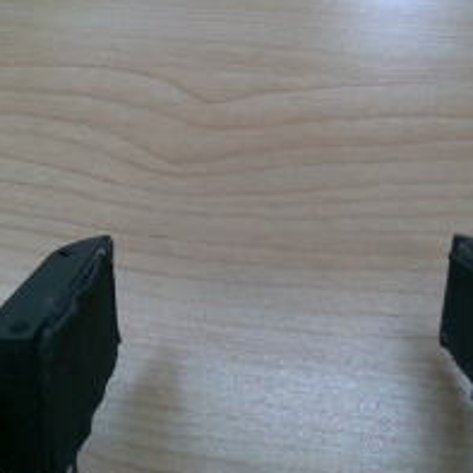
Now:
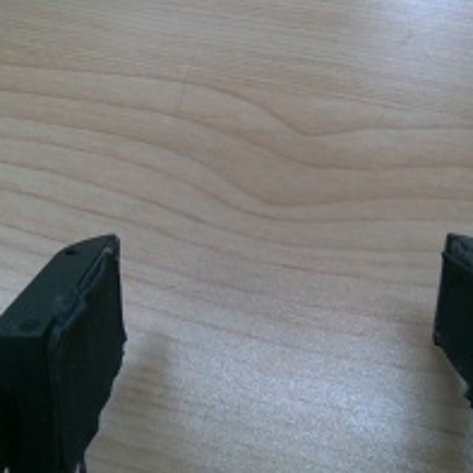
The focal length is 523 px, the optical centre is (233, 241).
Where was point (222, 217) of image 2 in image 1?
[136, 179]
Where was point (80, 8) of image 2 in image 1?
[10, 11]
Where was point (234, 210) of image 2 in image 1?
[146, 172]
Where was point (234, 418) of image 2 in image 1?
[144, 343]
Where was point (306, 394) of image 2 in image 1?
[207, 318]
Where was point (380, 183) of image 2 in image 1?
[276, 139]
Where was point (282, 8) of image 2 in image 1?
out of view
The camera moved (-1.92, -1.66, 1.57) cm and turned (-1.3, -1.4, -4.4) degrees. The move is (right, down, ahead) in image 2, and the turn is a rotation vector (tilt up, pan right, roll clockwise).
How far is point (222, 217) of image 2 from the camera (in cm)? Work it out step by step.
Match in image 1: (136, 179)
Lens distortion: small
With the camera's turn undone = (136, 179) rotated by (1.3, 1.4, 4.4) degrees = (154, 160)
Disparity in x = 154 - 222 = -68 px
Pixels from centre = 154 - 233 = -79 px
Depth = (focal length * move right - pixels from centre * move ahead) / disparity = (523 * (-1.92) - (-79) * 1.57) / (-68) = (-1004.16 - (-124.03)) / (-68) = -880.13 / (-68) = 12.9 cm
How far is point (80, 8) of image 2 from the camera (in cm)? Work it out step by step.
Match in image 1: (10, 11)
Lens distortion: small
With the camera's turn undone = (10, 11) rotated by (1.3, 1.4, 4.4) degrees = (41, -17)
Disparity in x = 41 - 80 = -39 px
Pixels from centre = 41 - 233 = -192 px
Depth = (focal length * move right - pixels from centre * move ahead) / disparity = (523 * (-1.92) - (-192) * 1.57) / (-39) = (-1004.16 - (-301.44)) / (-39) = -702.72 / (-39) = 18.0 cm
